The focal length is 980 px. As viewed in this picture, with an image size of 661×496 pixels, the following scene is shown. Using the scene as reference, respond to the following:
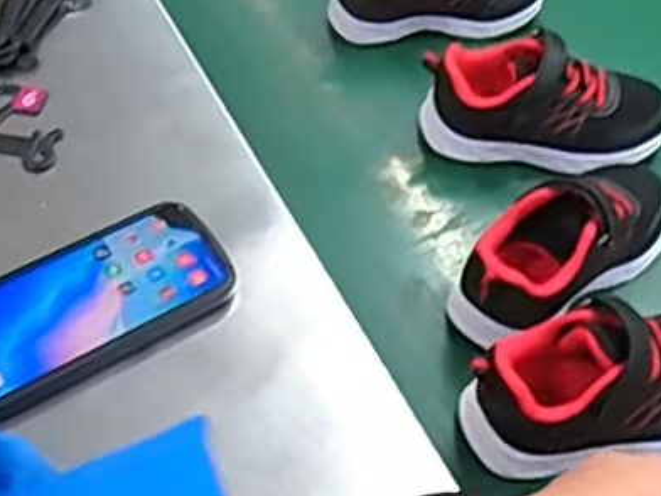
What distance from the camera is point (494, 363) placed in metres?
0.50

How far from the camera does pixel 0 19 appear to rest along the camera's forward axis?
2.315ft

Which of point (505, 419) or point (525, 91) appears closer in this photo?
point (505, 419)

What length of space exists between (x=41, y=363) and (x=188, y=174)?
6.11 inches

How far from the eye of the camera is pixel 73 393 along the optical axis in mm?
526

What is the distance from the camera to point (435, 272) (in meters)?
0.60

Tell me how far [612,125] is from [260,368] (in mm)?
285

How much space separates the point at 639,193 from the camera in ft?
1.97

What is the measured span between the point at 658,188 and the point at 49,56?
0.43m

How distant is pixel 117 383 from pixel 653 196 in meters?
0.34

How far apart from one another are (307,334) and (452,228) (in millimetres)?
132

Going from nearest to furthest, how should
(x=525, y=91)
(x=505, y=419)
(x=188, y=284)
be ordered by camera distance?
(x=505, y=419), (x=188, y=284), (x=525, y=91)

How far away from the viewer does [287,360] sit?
55.1 centimetres

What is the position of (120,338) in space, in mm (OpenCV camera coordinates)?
(-115, 49, 537)

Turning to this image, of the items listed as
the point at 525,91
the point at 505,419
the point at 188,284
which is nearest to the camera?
the point at 505,419

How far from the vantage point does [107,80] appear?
689 millimetres

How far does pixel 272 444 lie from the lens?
518 millimetres

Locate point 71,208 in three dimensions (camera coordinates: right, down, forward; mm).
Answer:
(-159, -25, 600)

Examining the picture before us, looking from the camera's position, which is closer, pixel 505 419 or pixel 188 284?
pixel 505 419

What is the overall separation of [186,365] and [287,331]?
61 mm

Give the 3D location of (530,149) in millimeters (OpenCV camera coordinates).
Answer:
(130, -65, 644)

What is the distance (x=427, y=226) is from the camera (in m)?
0.64
